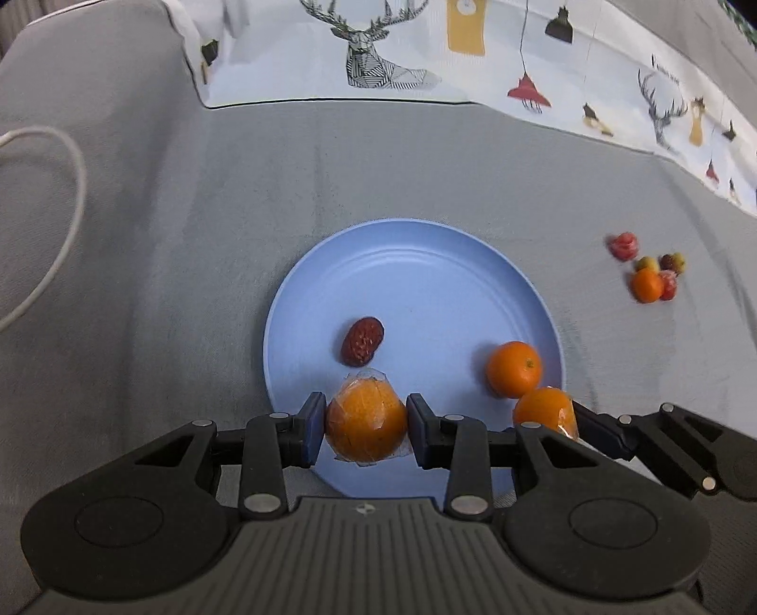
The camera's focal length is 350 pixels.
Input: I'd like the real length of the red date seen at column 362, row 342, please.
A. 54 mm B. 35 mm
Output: B
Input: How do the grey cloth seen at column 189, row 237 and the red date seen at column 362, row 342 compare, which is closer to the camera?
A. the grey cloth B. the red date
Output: B
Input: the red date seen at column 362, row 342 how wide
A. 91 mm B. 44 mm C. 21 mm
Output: C
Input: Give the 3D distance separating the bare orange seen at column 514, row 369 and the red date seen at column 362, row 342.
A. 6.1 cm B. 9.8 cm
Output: B
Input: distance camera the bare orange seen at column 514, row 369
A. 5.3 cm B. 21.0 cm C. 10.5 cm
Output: B
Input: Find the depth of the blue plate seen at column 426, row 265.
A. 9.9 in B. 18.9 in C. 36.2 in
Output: A
